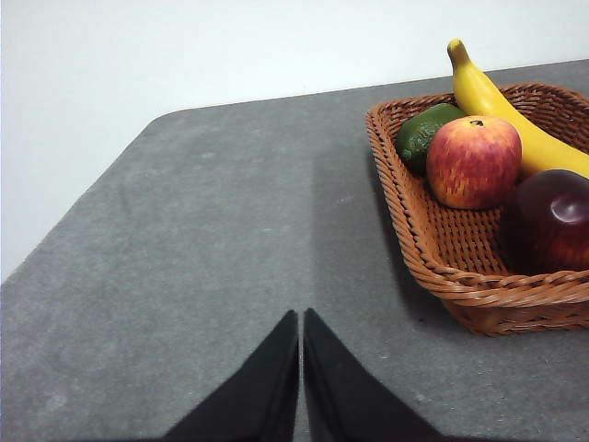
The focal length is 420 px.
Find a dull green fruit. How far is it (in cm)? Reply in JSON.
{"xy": [425, 133], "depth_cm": 37.2}
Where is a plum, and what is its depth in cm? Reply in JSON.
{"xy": [551, 222], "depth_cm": 23.0}
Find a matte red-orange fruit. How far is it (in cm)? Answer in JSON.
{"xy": [474, 161], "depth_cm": 30.7}
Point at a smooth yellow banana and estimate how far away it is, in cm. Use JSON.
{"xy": [502, 105], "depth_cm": 37.1}
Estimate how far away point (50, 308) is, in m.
0.322
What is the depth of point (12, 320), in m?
0.316
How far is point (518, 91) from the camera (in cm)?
42.4
